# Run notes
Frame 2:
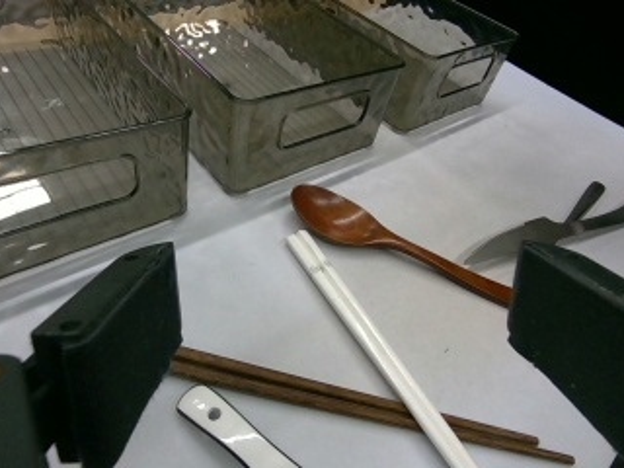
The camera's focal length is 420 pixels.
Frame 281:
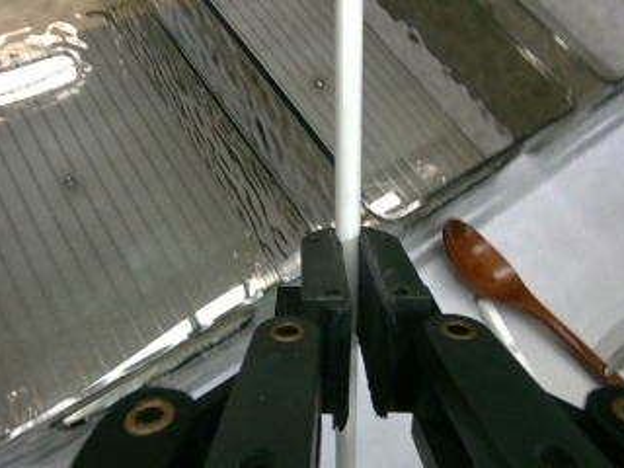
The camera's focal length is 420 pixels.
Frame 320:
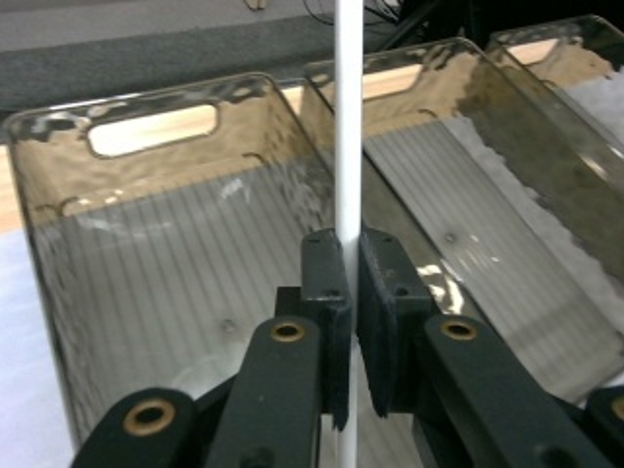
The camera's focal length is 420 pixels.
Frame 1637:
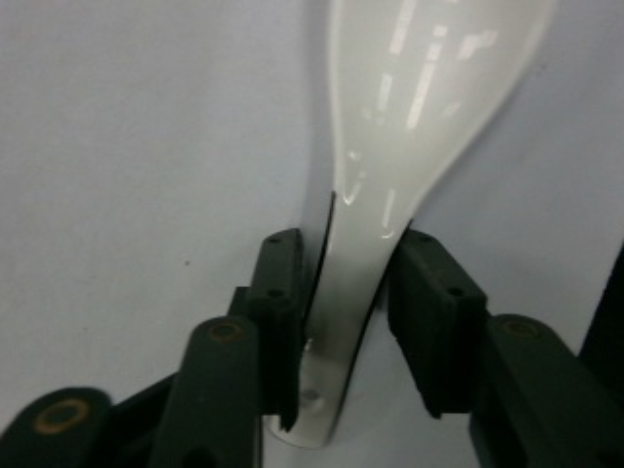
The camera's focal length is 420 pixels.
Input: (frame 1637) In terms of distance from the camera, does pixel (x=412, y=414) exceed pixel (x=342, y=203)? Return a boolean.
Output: True
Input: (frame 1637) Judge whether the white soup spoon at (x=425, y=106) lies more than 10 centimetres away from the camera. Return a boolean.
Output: False
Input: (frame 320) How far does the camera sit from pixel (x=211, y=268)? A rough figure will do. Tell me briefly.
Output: Along the camera's viewing axis, pixel (x=211, y=268) is 28 centimetres out.
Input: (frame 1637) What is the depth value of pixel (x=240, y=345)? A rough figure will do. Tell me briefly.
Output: The camera is separated from pixel (x=240, y=345) by 6 centimetres.
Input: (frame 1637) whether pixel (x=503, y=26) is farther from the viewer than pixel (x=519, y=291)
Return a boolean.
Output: False
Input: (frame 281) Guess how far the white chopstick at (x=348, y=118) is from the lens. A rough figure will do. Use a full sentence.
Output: The distance between the lens and the white chopstick at (x=348, y=118) is 9 centimetres.
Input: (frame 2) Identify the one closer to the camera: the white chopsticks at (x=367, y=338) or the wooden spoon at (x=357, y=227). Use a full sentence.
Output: Measured from the camera, the closer of the white chopsticks at (x=367, y=338) and the wooden spoon at (x=357, y=227) is the white chopsticks.
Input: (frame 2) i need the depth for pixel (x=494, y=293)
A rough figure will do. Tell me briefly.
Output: Pixel (x=494, y=293) has a depth from the camera of 28 centimetres.
